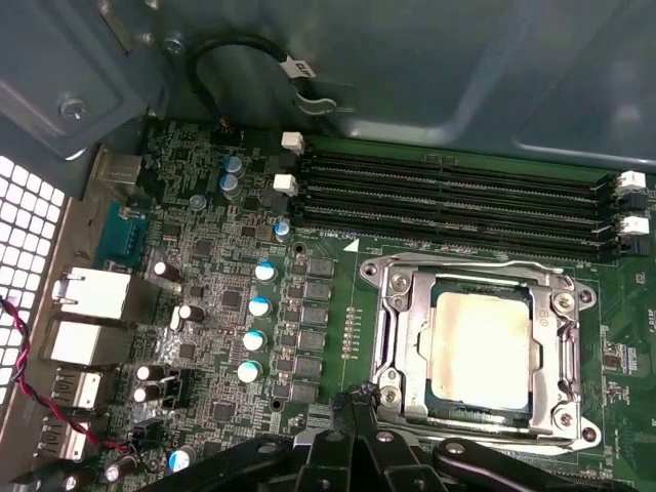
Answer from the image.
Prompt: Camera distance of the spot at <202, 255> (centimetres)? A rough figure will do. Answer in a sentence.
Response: The spot at <202, 255> lies at roughly 18cm from the camera.

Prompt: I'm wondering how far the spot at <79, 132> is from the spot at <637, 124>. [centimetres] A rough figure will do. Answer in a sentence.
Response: Taking depth into account, the spot at <637, 124> and the spot at <79, 132> are 21cm apart.

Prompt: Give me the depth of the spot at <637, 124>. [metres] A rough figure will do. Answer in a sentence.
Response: The estimated depth of the spot at <637, 124> from the camera is 0.16m.

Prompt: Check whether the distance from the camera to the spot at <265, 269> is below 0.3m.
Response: yes

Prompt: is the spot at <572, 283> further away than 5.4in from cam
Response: yes

